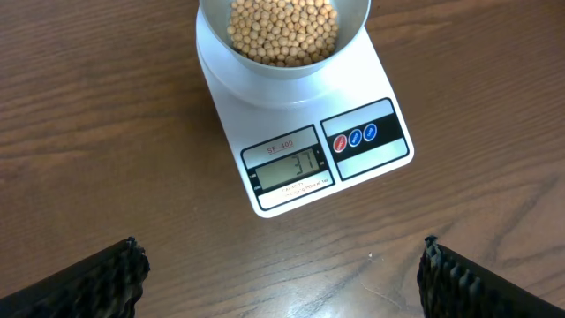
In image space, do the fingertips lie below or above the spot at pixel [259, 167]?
Below.

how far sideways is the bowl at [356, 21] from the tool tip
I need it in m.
0.052 m right.

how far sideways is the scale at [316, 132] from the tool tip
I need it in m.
0.028 m right.

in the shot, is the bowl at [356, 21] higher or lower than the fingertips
Higher.

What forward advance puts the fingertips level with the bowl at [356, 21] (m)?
Around 0.159 m.

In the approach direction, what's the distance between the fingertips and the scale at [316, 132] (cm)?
Around 16.7 cm.

